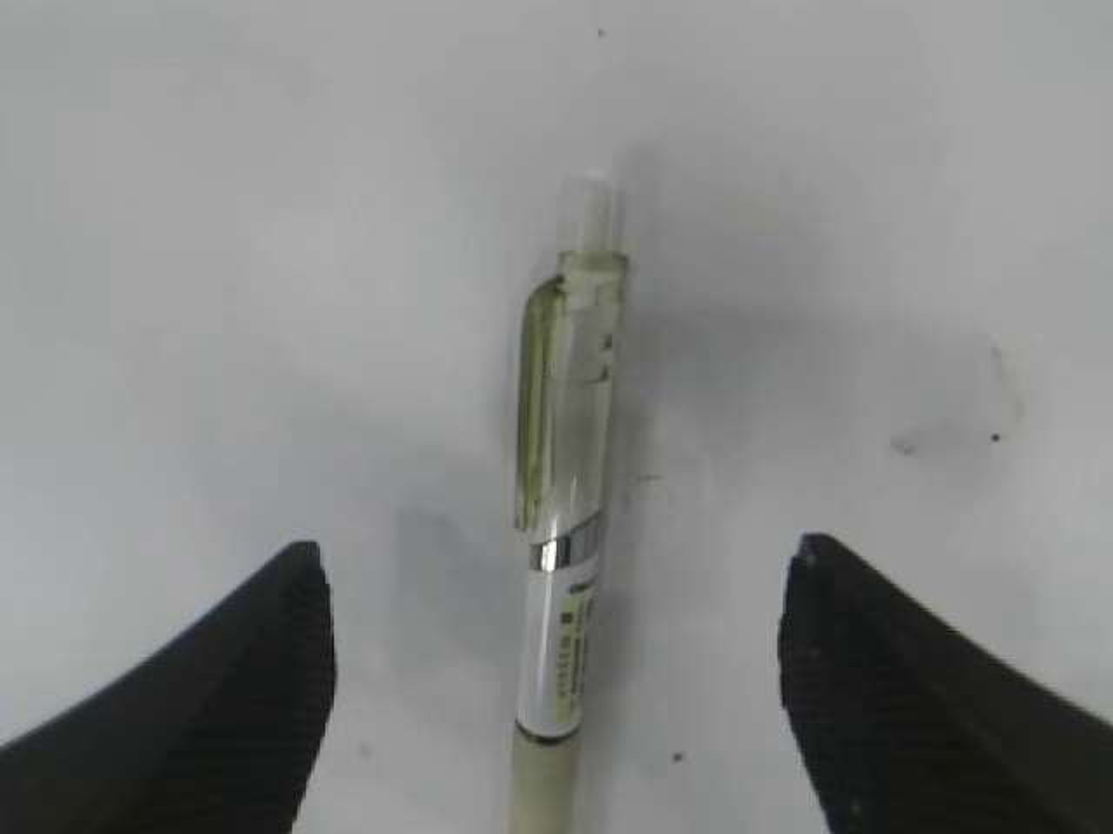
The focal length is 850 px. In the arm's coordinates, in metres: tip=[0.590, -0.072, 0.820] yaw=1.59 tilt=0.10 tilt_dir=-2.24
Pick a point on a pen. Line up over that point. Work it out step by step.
Pen: at (574, 313)
Where the gripper would land: (558, 499)
Error right in the picture ≈ 0.003 m
Error up in the picture ≈ 0.031 m
Picture right, in the arm's axes = (cos(yaw), sin(yaw)) = (cos(1.59), sin(1.59)) = (-0.019, 1.000)
Picture up, in the arm's axes = (-sin(yaw), cos(yaw)) = (-1.000, -0.019)
Move = error right × picture right + error up × picture up = 0.003 × (-0.019, 1.000) + 0.031 × (-1.000, -0.019) = (-0.031, 0.002) m
Goal = tip + move = (0.590, -0.072) + (-0.031, 0.002) = (0.559, -0.070) m
Distance to move = √((-0.031)² + 0.002²) = 0.031 m
Already lined up (within 0.02 m)? 0.031 ≥ 0.02, so no
